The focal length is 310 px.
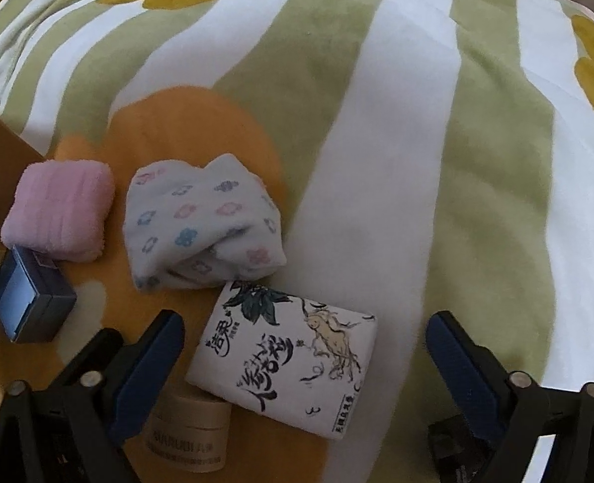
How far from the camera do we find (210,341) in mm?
107

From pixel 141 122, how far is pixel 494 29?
30.4 cm

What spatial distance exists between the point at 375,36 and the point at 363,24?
16 mm

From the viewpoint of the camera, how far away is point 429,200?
0.140 m

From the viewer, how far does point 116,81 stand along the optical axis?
0.526ft

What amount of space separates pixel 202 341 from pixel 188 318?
20mm

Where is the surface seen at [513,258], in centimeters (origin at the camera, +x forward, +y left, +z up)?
(12.3, -10.6, -1.0)

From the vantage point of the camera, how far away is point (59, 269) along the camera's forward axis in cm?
13.2

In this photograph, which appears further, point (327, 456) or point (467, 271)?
point (467, 271)

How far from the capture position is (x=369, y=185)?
0.469 ft

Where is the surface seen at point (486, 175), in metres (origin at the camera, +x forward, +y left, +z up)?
(0.142, -0.104, 0.035)

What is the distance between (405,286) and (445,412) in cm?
5.8

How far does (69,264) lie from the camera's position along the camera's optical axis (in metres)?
0.135

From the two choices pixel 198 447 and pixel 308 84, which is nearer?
pixel 198 447

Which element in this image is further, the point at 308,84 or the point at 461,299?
the point at 308,84

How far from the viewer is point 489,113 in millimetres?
149

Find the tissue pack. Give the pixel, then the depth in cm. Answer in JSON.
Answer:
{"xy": [288, 362], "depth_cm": 9.9}

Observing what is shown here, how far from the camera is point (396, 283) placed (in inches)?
4.89
